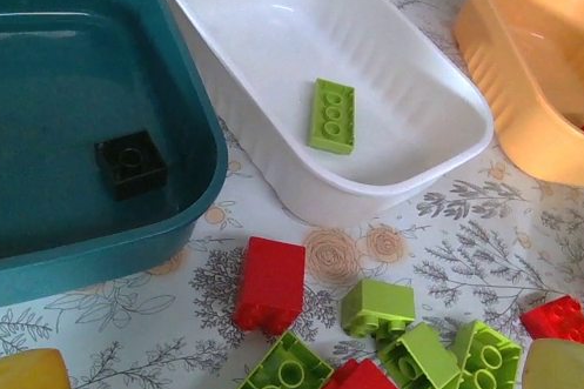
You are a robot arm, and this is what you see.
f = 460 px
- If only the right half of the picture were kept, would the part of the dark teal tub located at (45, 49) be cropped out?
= yes
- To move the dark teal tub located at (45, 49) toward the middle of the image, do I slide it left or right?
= right
